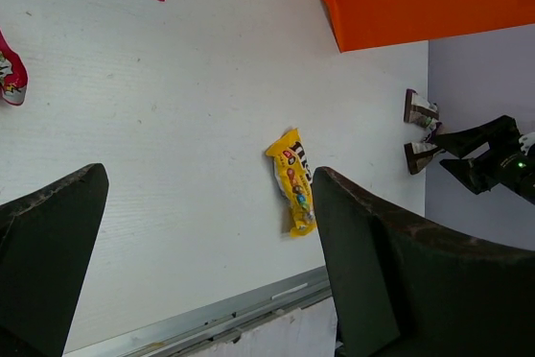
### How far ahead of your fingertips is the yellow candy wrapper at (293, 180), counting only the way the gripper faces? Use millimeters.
159

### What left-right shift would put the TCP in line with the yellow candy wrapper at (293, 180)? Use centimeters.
right by 9.1

